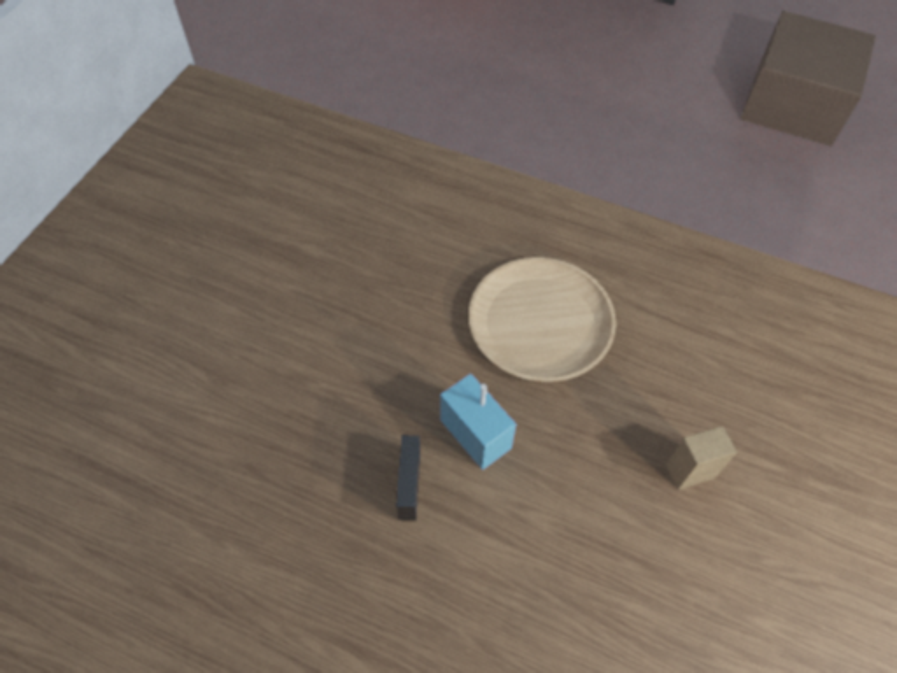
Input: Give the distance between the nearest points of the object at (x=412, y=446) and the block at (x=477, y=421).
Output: 50 mm
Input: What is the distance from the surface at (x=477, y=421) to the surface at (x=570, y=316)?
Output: 259 mm
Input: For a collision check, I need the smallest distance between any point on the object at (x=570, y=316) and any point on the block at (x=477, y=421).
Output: 59 mm
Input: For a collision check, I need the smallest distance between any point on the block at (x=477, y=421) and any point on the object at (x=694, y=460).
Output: 205 mm
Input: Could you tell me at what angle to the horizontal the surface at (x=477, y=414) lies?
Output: 1 degree
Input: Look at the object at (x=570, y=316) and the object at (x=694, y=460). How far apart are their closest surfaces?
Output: 161 mm
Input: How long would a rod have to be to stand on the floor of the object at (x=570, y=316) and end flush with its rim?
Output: 17 mm
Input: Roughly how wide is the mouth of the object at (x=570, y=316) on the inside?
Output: 202 mm
